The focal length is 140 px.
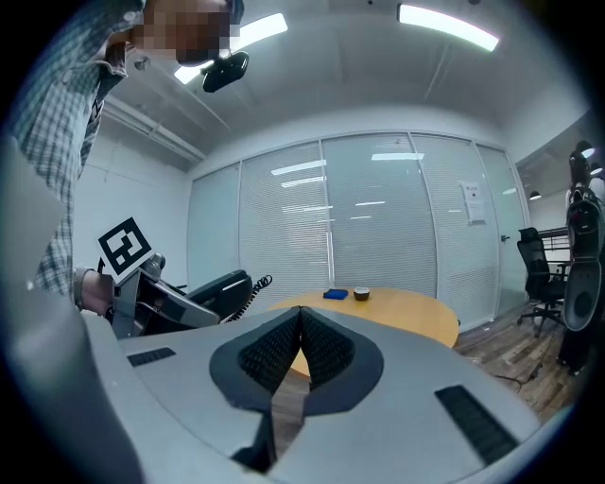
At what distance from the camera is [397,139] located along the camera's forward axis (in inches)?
48.32

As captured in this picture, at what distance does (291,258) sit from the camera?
143.3 cm

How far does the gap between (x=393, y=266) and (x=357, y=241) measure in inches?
16.28

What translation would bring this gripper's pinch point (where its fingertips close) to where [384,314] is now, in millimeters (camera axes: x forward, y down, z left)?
(480, 306, -397)

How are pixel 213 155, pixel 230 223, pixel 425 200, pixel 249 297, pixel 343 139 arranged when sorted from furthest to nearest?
pixel 213 155
pixel 230 223
pixel 343 139
pixel 425 200
pixel 249 297

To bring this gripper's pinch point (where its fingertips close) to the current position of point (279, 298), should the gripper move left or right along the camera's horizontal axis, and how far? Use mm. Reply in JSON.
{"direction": "left", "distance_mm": 246}

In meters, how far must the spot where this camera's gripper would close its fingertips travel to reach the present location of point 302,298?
0.943

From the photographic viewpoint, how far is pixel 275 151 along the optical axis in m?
1.576

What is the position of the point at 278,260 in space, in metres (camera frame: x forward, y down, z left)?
(1.466, 0.215, 0.260)

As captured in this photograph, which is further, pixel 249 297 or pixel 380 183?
pixel 380 183

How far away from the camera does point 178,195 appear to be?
70.89 inches

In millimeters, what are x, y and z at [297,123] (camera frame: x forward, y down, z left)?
(1531, -1498, 76)

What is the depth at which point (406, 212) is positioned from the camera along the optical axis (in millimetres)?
1182

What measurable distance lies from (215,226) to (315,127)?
5.910 feet

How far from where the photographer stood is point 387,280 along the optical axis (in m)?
1.192

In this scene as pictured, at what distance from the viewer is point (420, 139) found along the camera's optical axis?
115.6 centimetres

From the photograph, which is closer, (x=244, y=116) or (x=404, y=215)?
(x=404, y=215)

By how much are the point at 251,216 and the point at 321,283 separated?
1.070m

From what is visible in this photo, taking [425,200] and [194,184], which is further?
[194,184]

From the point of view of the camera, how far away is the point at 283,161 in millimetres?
1540

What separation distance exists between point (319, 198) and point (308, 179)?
0.861 feet

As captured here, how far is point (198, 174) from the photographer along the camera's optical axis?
1916 mm

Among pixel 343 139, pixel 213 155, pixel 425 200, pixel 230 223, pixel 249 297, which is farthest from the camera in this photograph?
pixel 213 155

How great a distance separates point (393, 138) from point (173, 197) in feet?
10.235

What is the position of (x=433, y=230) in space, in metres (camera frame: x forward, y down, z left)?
(1.101, -0.094, -1.265)

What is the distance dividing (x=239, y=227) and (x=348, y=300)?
1405mm

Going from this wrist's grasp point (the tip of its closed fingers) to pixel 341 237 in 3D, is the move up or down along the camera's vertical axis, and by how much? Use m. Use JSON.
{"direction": "up", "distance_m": 0.073}
